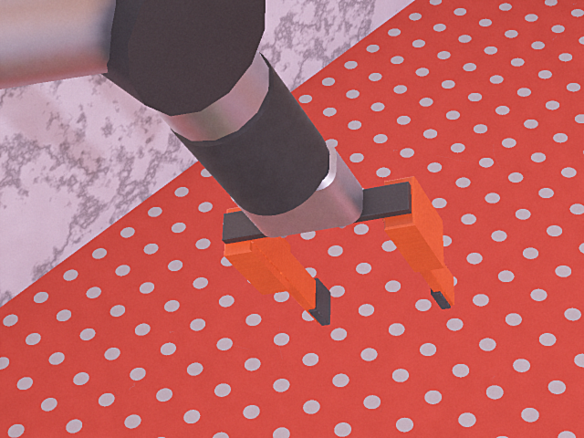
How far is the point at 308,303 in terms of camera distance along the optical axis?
75.5cm

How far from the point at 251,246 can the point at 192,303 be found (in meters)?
0.454

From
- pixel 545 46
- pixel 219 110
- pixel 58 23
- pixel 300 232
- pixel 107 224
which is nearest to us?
pixel 58 23

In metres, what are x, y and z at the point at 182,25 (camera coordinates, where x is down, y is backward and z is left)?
(-0.076, -0.487, 0.043)

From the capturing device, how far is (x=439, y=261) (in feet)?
2.257

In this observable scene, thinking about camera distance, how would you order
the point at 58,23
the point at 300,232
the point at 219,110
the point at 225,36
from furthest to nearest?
the point at 300,232, the point at 219,110, the point at 225,36, the point at 58,23

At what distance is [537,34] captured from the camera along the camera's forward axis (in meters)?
1.347

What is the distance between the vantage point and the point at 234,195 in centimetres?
61.3

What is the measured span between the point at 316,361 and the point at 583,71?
0.457 meters

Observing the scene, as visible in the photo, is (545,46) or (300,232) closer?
(300,232)

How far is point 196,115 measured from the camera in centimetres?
54.5

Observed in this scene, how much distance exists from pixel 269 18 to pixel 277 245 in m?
0.576

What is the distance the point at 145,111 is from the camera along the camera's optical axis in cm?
118.3

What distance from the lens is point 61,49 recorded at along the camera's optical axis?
1.539ft

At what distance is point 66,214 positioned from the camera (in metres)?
1.167

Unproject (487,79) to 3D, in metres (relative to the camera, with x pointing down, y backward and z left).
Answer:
(-0.146, -1.303, -0.206)

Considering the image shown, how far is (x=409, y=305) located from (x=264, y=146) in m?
0.546

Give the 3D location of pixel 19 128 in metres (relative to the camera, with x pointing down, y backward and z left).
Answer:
(-0.079, -1.079, 0.237)

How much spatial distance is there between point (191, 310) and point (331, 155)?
521mm

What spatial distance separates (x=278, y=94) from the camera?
1.877 feet

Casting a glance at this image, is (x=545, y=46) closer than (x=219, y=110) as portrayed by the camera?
No

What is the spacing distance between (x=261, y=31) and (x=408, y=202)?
6.60 inches
